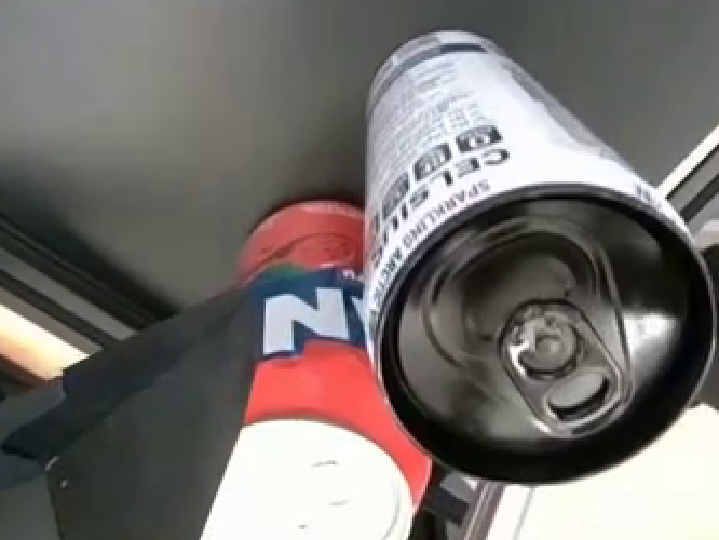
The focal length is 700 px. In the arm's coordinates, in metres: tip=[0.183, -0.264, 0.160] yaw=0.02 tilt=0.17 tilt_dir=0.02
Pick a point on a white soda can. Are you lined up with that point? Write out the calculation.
White soda can: pixel (543, 290)
Where the gripper would land: (488, 304)
Offset right in the image ≈ 0.009 m
Offset up in the image ≈ 0.001 m
Image right, in the arm's axes = (cos(yaw), sin(yaw)) = (cos(0.02), sin(0.02)) = (1.000, 0.020)
Image up, in the arm's axes = (-sin(yaw), cos(yaw)) = (-0.020, 1.000)
Move = offset right × image right + offset up × image up = 0.009 × (1.000, 0.020) + 0.001 × (-0.020, 1.000) = (0.009, 0.001) m
New position = tip + move = (0.183, -0.264) + (0.009, 0.001) = (0.192, -0.263) m
Length of the move = √(0.009² + 0.001²) = 0.009 m
Lined up (within 0.02 m)? 0.009 < 0.02, so yes
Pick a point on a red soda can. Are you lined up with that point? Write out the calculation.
Red soda can: pixel (327, 478)
Where the gripper would land: (488, 304)
Offset right in the image ≈ -0.028 m
Offset up in the image ≈ -0.059 m
Image right, in the arm's axes = (cos(yaw), sin(yaw)) = (cos(0.02), sin(0.02)) = (1.000, 0.020)
Image up, in the arm's axes = (-sin(yaw), cos(yaw)) = (-0.020, 1.000)
Move = offset right × image right + offset up × image up = -0.028 × (1.000, 0.020) + (-0.059) × (-0.020, 1.000) = (-0.027, -0.060) m
New position = tip + move = (0.183, -0.264) + (-0.027, -0.060) = (0.156, -0.324) m
Length of the move = √((-0.027)² + (-0.060)²) = 0.066 m
Lined up (within 0.02 m)? 0.066 ≥ 0.02, so no
